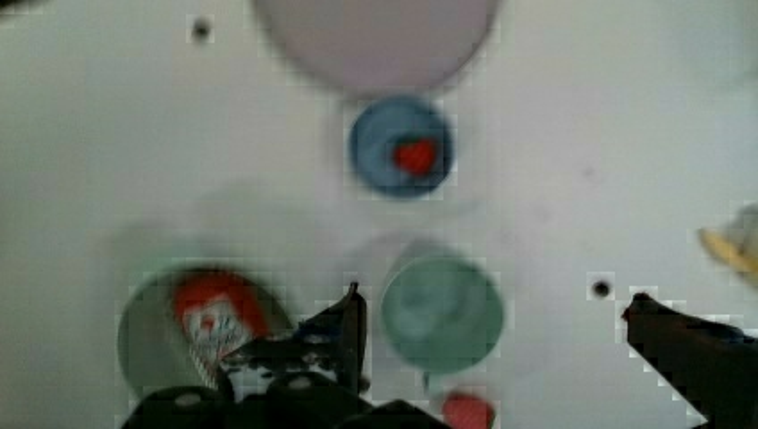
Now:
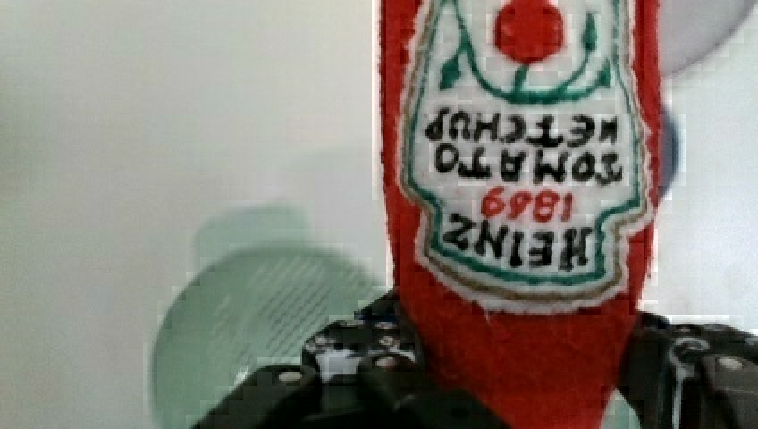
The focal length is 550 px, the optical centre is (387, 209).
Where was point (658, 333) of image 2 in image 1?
on the gripper
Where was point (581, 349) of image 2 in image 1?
moved
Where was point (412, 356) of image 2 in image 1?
on the gripper
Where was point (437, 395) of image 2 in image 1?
on the gripper
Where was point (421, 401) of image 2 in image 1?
on the gripper
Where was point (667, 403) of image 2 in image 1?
on the gripper
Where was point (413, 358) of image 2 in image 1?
on the gripper
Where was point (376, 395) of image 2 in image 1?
on the gripper
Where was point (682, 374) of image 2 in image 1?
on the gripper
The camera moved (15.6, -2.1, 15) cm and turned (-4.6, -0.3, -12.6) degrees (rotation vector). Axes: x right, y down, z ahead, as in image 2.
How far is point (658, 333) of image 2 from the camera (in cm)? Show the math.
Same point in image 1: it moves with the camera, so can't triangulate
Depth ≈ 13.3 cm
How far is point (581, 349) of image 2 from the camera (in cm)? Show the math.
Same point in image 1: it moved, so can't triangulate
Depth ≈ 12.5 cm
